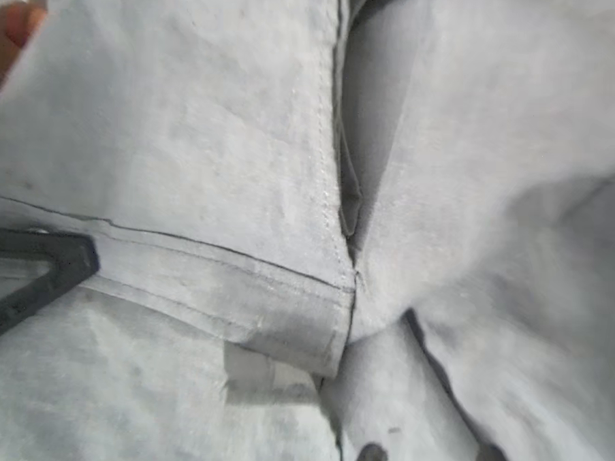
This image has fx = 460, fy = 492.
**Which of these is closer to the viewer: the point at (516, 197) or the point at (116, 74)?
[A] the point at (516, 197)
[B] the point at (116, 74)**
A

**Range to the point at (177, 167)?
[A] 7 in
[B] 4 in
[C] 13 in**
A

**Measure the straight-line distance from the point at (177, 167) to the point at (564, 294).
[A] 11 in
[B] 3 in
[C] 6 in**
C

**Work out how far the point at (347, 165) is from the camera's viewpoint.
[A] 11 in
[B] 2 in
[C] 6 in
[D] 4 in**
C

